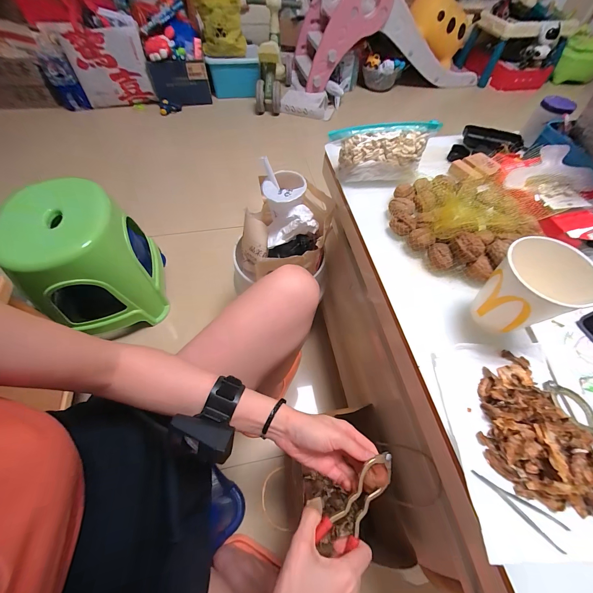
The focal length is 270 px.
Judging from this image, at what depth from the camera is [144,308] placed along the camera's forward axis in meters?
0.790

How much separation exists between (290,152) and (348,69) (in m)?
0.720

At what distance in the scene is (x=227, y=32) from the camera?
1.489 meters

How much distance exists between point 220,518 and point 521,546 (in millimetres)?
544

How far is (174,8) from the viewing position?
1.462 metres

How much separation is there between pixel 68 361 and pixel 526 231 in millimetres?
593

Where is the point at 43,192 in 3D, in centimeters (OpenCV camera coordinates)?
(-64.8, -26.7, 68.9)

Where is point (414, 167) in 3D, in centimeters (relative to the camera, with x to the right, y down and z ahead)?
(20.9, -22.8, 47.7)

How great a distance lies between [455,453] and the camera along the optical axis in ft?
0.874

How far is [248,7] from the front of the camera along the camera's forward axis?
5.511 feet

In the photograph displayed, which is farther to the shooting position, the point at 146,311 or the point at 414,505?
the point at 146,311

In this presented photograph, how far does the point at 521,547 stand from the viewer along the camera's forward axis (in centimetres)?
22.6

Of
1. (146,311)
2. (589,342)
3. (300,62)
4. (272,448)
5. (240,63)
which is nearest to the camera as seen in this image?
(589,342)

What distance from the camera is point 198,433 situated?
288 millimetres

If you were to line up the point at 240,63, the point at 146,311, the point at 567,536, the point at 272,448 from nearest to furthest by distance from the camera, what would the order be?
1. the point at 567,536
2. the point at 272,448
3. the point at 146,311
4. the point at 240,63

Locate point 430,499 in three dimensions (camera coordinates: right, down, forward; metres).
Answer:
(0.170, 0.258, 0.342)

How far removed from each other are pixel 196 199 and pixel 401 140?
189.2cm

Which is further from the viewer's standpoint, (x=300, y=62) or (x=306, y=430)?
(x=300, y=62)

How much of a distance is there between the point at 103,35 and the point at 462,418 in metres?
2.144

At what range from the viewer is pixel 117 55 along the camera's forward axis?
4.684 ft

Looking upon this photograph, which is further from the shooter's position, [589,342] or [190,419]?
[589,342]

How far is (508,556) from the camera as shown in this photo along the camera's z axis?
8.83 inches

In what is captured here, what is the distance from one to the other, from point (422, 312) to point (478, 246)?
0.363ft
